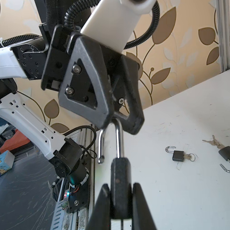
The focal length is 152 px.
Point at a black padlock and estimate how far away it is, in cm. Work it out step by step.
Location: (119, 175)
Edges: (110, 188), (131, 187)
Size in the image = √((131 - 110)² + (188 - 187)²) = 21 px
Physical size ≈ 1.2 cm
Distance = focal length × physical size / size in the image = 152 × 1.2 / 21 = 8.7 cm
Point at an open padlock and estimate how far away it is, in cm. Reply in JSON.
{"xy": [228, 154], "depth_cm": 39.2}
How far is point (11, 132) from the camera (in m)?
1.18
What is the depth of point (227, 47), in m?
0.72
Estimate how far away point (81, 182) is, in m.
0.49
